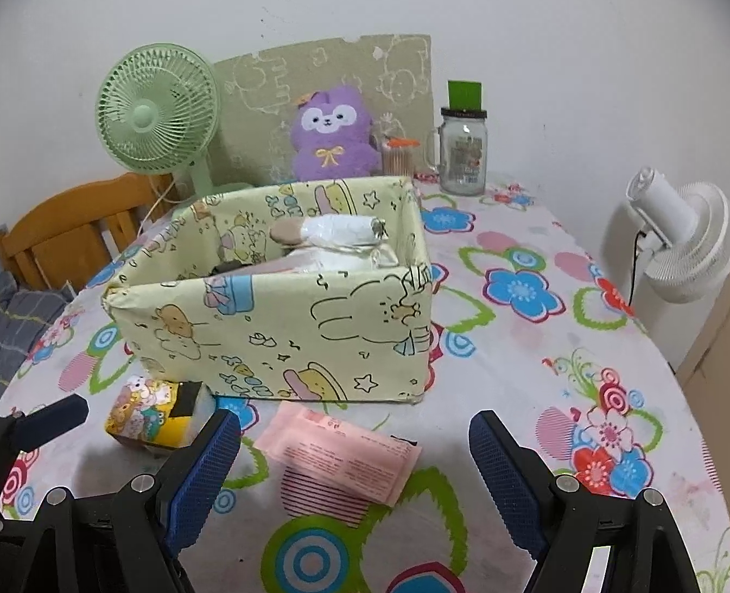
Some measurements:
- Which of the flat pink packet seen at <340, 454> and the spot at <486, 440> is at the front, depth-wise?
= spot at <486, 440>
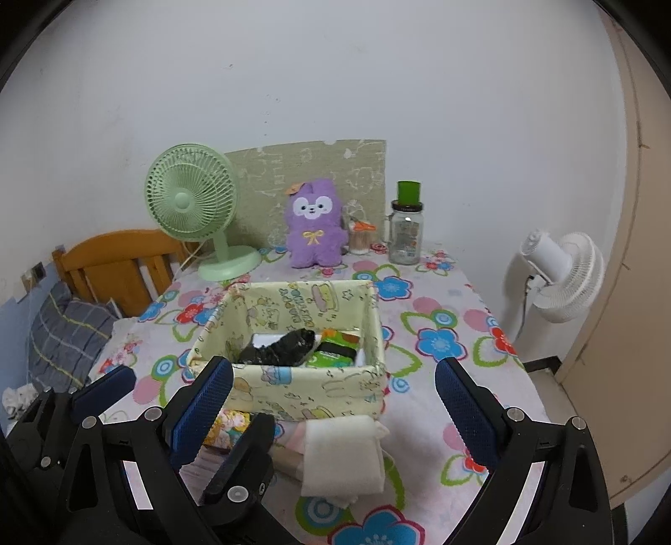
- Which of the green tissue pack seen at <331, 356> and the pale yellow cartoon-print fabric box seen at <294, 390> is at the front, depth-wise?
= pale yellow cartoon-print fabric box
